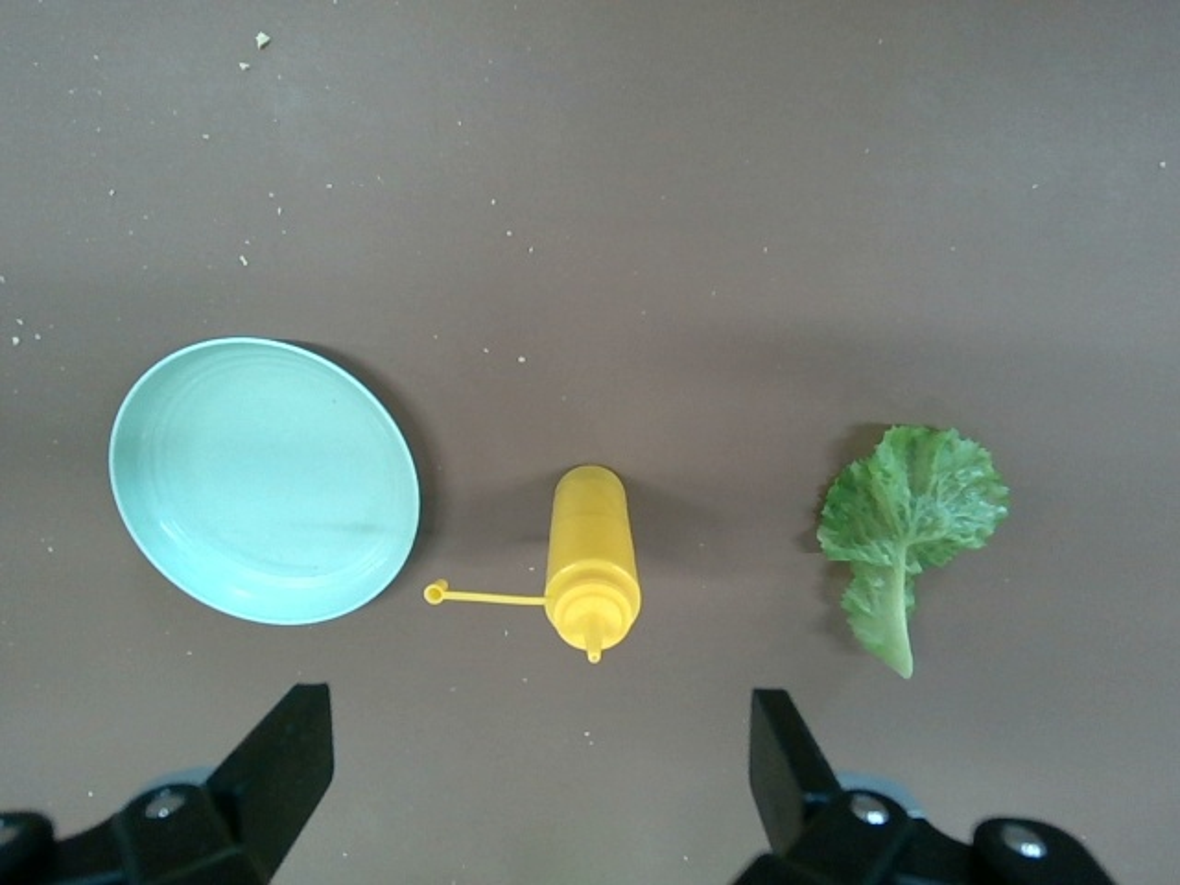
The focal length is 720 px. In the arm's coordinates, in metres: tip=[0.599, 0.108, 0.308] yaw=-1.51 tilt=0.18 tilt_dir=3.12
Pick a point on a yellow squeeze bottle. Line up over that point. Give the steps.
Yellow squeeze bottle: at (594, 552)
Where the gripper would land: (579, 397)
Offset right in the image ≈ 0.010 m
Offset up in the image ≈ -0.052 m
Image right, in the arm's axes = (cos(yaw), sin(yaw)) = (cos(-1.51), sin(-1.51)) = (0.061, -0.998)
Image up, in the arm's axes = (-sin(yaw), cos(yaw)) = (0.998, 0.061)
Move = offset right · image right + offset up · image up = 0.010 · (0.061, -0.998) + (-0.052) · (0.998, 0.061) = (-0.051, -0.013) m
New position = tip + move = (0.599, 0.108) + (-0.051, -0.013) = (0.548, 0.095) m
Length of the move = √((-0.051)² + (-0.013)²) = 0.053 m
Lined up already (within 0.02 m)? 0.053 ≥ 0.02, so no
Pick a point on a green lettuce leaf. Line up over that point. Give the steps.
Green lettuce leaf: at (913, 507)
Where the gripper would land: (579, 397)
Offset right in the image ≈ 0.215 m
Offset up in the image ≈ -0.070 m
Image right, in the arm's axes = (cos(yaw), sin(yaw)) = (cos(-1.51), sin(-1.51)) = (0.061, -0.998)
Image up, in the arm's axes = (-sin(yaw), cos(yaw)) = (0.998, 0.061)
Move = offset right · image right + offset up · image up = 0.215 · (0.061, -0.998) + (-0.070) · (0.998, 0.061) = (-0.057, -0.219) m
New position = tip + move = (0.599, 0.108) + (-0.057, -0.219) = (0.542, -0.111) m
Length of the move = √((-0.057)² + (-0.219)²) = 0.226 m
Lined up already (within 0.02 m)? 0.226 ≥ 0.02, so no
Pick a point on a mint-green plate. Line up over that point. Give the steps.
Mint-green plate: at (264, 480)
Where the gripper would land: (579, 397)
Offset right in the image ≈ -0.211 m
Offset up in the image ≈ -0.054 m
Image right, in the arm's axes = (cos(yaw), sin(yaw)) = (cos(-1.51), sin(-1.51)) = (0.061, -0.998)
Image up, in the arm's axes = (-sin(yaw), cos(yaw)) = (0.998, 0.061)
Move = offset right · image right + offset up · image up = -0.211 · (0.061, -0.998) + (-0.054) · (0.998, 0.061) = (-0.067, 0.207) m
New position = tip + move = (0.599, 0.108) + (-0.067, 0.207) = (0.532, 0.315) m
Length of the move = √((-0.067)² + 0.207²) = 0.218 m
Lined up already (within 0.02 m)? 0.218 ≥ 0.02, so no
